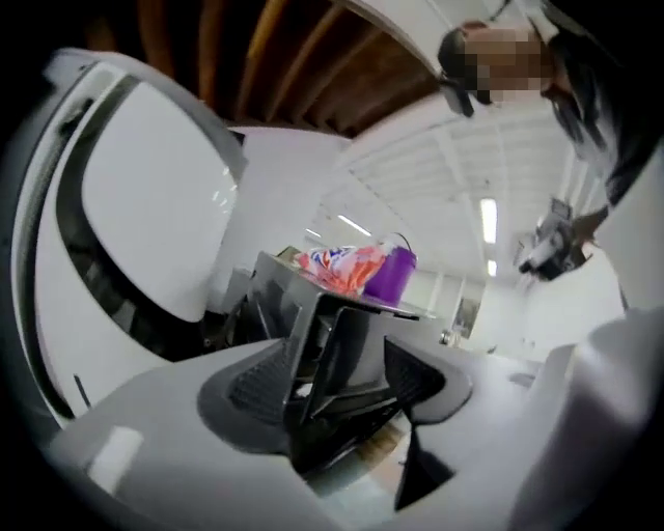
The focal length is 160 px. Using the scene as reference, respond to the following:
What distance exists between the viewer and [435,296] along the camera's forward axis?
17.124ft

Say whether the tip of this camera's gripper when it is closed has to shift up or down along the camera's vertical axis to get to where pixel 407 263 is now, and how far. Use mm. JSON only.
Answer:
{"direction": "up", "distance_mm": 55}

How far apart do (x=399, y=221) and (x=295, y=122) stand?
115.45 inches

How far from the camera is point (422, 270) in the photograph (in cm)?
581.1

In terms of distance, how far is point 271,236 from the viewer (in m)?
1.432

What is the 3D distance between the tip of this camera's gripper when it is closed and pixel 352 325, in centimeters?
5.9

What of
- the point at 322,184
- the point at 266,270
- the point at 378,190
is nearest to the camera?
the point at 266,270

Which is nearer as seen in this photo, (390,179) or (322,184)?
(322,184)

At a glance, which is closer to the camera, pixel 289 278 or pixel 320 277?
pixel 289 278

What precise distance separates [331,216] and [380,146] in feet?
10.217

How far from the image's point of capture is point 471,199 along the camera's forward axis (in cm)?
164.2

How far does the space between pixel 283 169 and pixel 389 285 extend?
1473 mm

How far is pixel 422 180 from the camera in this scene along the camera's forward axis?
1972 millimetres

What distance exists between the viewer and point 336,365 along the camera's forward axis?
159 millimetres

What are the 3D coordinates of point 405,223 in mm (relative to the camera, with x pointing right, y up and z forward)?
(1646, 951, 3379)

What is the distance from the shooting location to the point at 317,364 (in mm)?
150

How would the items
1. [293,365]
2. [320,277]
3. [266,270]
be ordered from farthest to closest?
[266,270], [320,277], [293,365]

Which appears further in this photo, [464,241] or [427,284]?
[427,284]

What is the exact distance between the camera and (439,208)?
2.375 m

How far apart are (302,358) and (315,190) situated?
1733 mm

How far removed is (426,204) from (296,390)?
308.7 cm

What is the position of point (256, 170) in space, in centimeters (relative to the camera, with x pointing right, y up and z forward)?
(-69.5, 84.8, 120.5)

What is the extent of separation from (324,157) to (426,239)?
3.252 meters

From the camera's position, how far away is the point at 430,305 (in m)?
5.246

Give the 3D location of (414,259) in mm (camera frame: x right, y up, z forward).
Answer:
(272, 16, 495)

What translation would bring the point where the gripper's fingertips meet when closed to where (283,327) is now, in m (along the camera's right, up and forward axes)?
(-0.068, -0.022, 0.066)

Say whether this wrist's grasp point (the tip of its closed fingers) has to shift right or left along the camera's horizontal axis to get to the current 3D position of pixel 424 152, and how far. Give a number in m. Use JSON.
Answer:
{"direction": "right", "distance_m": 1.098}
